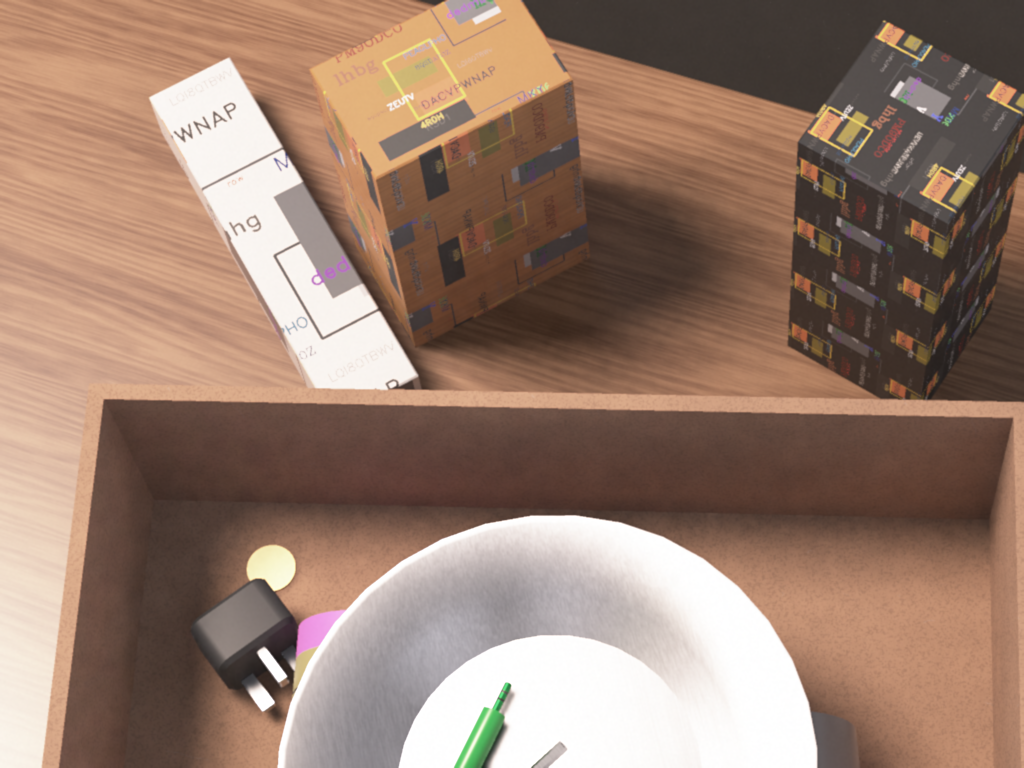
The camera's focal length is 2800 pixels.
Query: Report the depth value at the coin located at (272, 566). Tell me briefly.
Result: It's about 129 cm away.
Query: Guess how far the spot at pixel (270, 128) is from the lens. Tell me briefly.
Result: Roughly 135 cm from the viewpoint.
Query: How far are the coin located at (272, 566) and the plug located at (248, 638) from each other? Tell me briefly.
Result: About 6 cm.
Query: Can you tell how far the spot at pixel (374, 462) is from the camera? Tell me briefly.
Result: Depth: 125 cm.
Query: distance the spot at pixel (1002, 91) and the spot at pixel (202, 505)
Tell me briefly.
Result: Around 42 cm, point to point.
